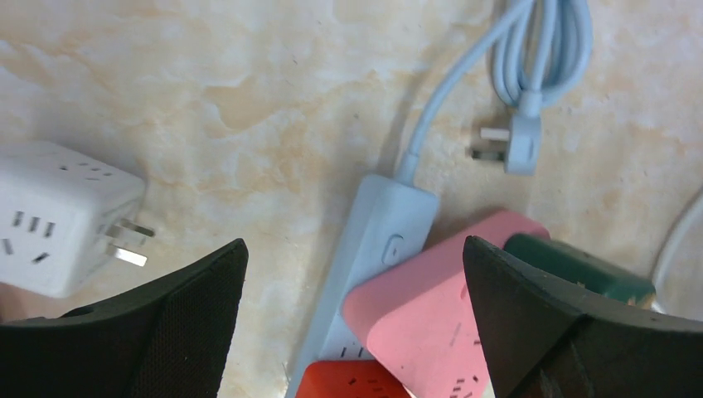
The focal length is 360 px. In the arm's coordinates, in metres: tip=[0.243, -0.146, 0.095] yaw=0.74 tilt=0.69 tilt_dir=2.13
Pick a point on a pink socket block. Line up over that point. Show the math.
Pink socket block: at (443, 308)
Going straight down, the gripper lands at: (338, 203)
Gap right in the image ≈ 0.054 m
Gap up in the image ≈ -0.051 m
Image right, in the arm's axes = (cos(yaw), sin(yaw)) = (cos(0.74), sin(0.74)) = (0.738, 0.674)
Image up, in the arm's axes = (-sin(yaw), cos(yaw)) = (-0.674, 0.738)
Move = gap right * image right + gap up * image up = 0.054 * (0.738, 0.674) + (-0.051) * (-0.674, 0.738) = (0.074, -0.001) m
Goal = tip + move = (0.243, -0.146) + (0.074, -0.001) = (0.317, -0.147) m
Distance to move = sqrt(0.074^2 + (-0.001)^2) = 0.074 m
Already lined up (within 0.02 m)? 0.074 >= 0.02, so no
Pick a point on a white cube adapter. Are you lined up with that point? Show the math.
White cube adapter: at (56, 214)
Going straight down, the gripper lands at: (338, 203)
Gap right in the image ≈ -0.131 m
Gap up in the image ≈ 0.011 m (measured in the arm's xy plane; from this camera angle, the point appears below the landing spot)
Image right, in the arm's axes = (cos(yaw), sin(yaw)) = (cos(0.74), sin(0.74)) = (0.738, 0.674)
Image up, in the arm's axes = (-sin(yaw), cos(yaw)) = (-0.674, 0.738)
Move = gap right * image right + gap up * image up = -0.131 * (0.738, 0.674) + 0.011 * (-0.674, 0.738) = (-0.104, -0.080) m
Goal = tip + move = (0.243, -0.146) + (-0.104, -0.080) = (0.139, -0.226) m
Distance to move = sqrt((-0.104)^2 + (-0.080)^2) = 0.131 m
Lined up (within 0.02 m)? 0.131 >= 0.02, so no
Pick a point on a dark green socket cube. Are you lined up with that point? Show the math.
Dark green socket cube: at (585, 267)
Going straight down, the gripper lands at: (338, 203)
Gap right in the image ≈ 0.109 m
Gap up in the image ≈ -0.016 m
Image right, in the arm's axes = (cos(yaw), sin(yaw)) = (cos(0.74), sin(0.74)) = (0.738, 0.674)
Image up, in the arm's axes = (-sin(yaw), cos(yaw)) = (-0.674, 0.738)
Move = gap right * image right + gap up * image up = 0.109 * (0.738, 0.674) + (-0.016) * (-0.674, 0.738) = (0.091, 0.062) m
Goal = tip + move = (0.243, -0.146) + (0.091, 0.062) = (0.334, -0.084) m
Distance to move = sqrt(0.091^2 + 0.062^2) = 0.110 m
Lined up (within 0.02 m)? 0.110 >= 0.02, so no
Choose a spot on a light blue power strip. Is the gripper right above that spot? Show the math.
Light blue power strip: at (375, 259)
Going straight down, the gripper lands at: (338, 203)
Gap right in the image ≈ 0.017 m
Gap up in the image ≈ -0.025 m
Image right, in the arm's axes = (cos(yaw), sin(yaw)) = (cos(0.74), sin(0.74)) = (0.738, 0.674)
Image up, in the arm's axes = (-sin(yaw), cos(yaw)) = (-0.674, 0.738)
Move = gap right * image right + gap up * image up = 0.017 * (0.738, 0.674) + (-0.025) * (-0.674, 0.738) = (0.029, -0.007) m
Goal = tip + move = (0.243, -0.146) + (0.029, -0.007) = (0.272, -0.153) m
Distance to move = sqrt(0.029^2 + (-0.007)^2) = 0.030 m
Lined up (within 0.02 m)? 0.030 >= 0.02, so no
